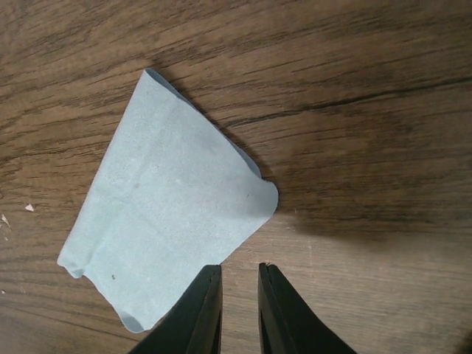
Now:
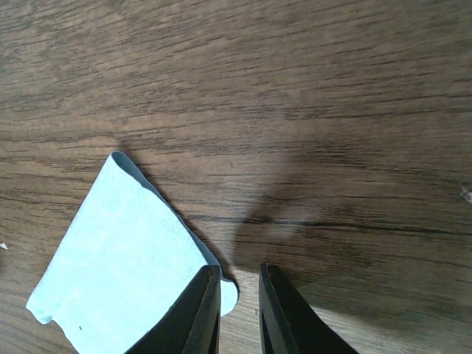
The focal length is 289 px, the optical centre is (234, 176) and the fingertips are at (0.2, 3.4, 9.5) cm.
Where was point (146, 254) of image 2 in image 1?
[181, 175]
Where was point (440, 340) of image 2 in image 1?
out of view
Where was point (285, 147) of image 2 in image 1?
[320, 26]
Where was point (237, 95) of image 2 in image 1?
out of view
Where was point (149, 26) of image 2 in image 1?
out of view
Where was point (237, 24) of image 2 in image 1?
out of view
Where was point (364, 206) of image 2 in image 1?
[403, 69]
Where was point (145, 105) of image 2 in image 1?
[177, 15]
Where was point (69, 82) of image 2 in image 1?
[97, 9]
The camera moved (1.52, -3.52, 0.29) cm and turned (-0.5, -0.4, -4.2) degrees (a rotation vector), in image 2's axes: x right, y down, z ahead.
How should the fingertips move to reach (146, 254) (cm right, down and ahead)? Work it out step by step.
In image 1: (181, 175)
Lens distortion: small
Corrected for the turn = (181, 175) rotated by (0.5, 0.4, 4.2) degrees = (183, 169)
Parallax in y = 169 - 254 = -85 px
Pixels from centre = 169 - 176 = -7 px
Depth = (focal length * move down - pixels from centre * move ahead) / parallax = (289 * (-3.52) - (-7) * 0.29) / (-85) = (-1017.28 - (-2.03)) / (-85) = -1015.25 / (-85) = 11.9 cm
Right of the camera = (x - centre x) * depth / focal length = (146 - 234) * 11.9 / 289 = -3.6 cm
Down from the camera = (y - centre y) * depth / focal length = (254 - 176) * 11.9 / 289 = 3.2 cm
From the fingertips = (right, down, depth) - fingertips = (-3.6, 3.2, 11.9) - (0.2, 3.4, 9.5) = (-3.8, -0.2, 2.4) cm
Between the fingers? no
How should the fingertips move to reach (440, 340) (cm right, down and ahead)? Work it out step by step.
In image 1: out of view, so can't triangulate
Depth ≈ 7.8 cm
Right of the camera = (x - centre x) * depth / focal length = (440 - 234) * 7.8 / 289 = 5.6 cm
Down from the camera = (y - centre y) * depth / focal length = (340 - 176) * 7.8 / 289 = 4.4 cm
From the fingertips = (right, down, depth) - fingertips = (5.6, 4.4, 7.8) - (0.2, 3.4, 9.5) = (5.4, 1.0, -1.7) cm
Between the fingers? no
